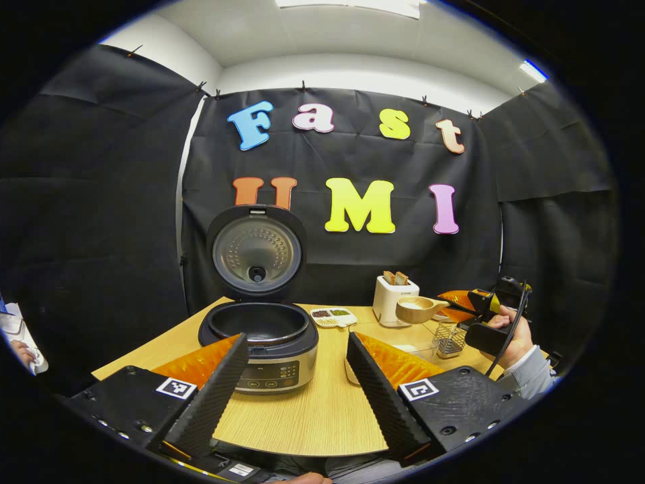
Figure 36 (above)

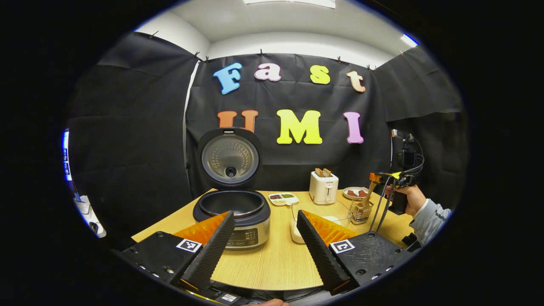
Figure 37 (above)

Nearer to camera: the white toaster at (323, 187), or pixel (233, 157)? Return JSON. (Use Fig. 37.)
{"estimate": "pixel (233, 157)"}
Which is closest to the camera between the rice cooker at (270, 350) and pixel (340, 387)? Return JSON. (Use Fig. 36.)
{"estimate": "rice cooker at (270, 350)"}
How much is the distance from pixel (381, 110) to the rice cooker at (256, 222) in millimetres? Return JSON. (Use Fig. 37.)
{"estimate_mm": 1409}
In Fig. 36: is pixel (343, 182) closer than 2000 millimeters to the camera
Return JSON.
{"estimate": true}
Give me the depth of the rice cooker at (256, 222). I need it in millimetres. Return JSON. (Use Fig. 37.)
{"estimate_mm": 281}
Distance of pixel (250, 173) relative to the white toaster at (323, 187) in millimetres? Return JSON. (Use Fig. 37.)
{"estimate_mm": 384}
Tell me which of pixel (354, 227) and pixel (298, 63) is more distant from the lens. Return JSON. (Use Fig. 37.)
{"estimate": "pixel (298, 63)"}
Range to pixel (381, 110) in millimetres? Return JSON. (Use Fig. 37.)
{"estimate_mm": 913}
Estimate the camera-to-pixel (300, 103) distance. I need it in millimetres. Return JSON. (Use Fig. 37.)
{"estimate_mm": 993}
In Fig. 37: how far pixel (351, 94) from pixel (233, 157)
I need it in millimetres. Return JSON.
{"estimate_mm": 1161}
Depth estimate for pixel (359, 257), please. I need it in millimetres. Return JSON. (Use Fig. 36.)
{"estimate_mm": 1008}
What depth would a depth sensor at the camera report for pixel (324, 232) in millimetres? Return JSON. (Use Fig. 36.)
{"estimate_mm": 1017}
